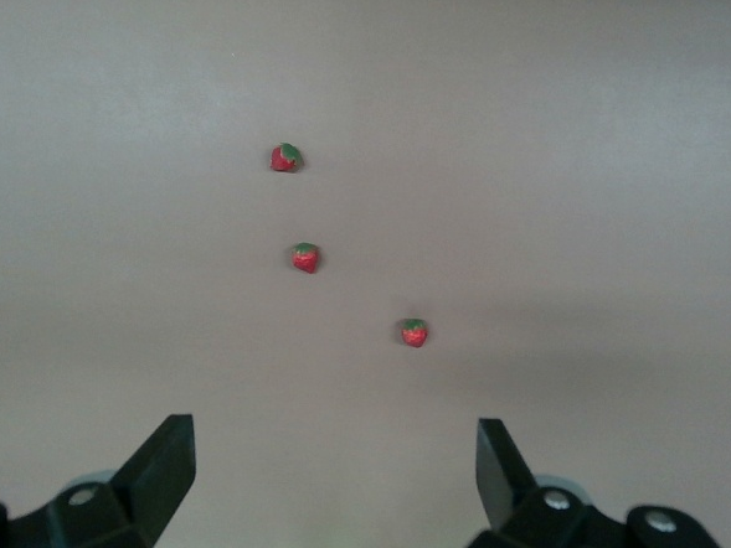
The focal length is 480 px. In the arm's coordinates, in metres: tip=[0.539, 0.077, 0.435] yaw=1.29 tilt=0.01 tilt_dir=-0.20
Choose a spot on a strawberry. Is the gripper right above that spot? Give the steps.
Strawberry: pixel (307, 253)
Where the gripper would land: (359, 254)
Error right in the image ≈ -0.063 m
Error up in the image ≈ 0.005 m
Image right, in the arm's axes = (cos(yaw), sin(yaw)) = (cos(1.29), sin(1.29)) = (0.277, 0.961)
Image up, in the arm's axes = (-sin(yaw), cos(yaw)) = (-0.961, 0.277)
Move = error right * image right + error up * image up = -0.063 * (0.277, 0.961) + 0.005 * (-0.961, 0.277) = (-0.022, -0.059) m
Goal = tip + move = (0.539, 0.077) + (-0.022, -0.059) = (0.517, 0.018) m
Length of the move = sqrt((-0.022)^2 + (-0.059)^2) = 0.063 m
Lined up (within 0.02 m)? 0.063 >= 0.02, so no
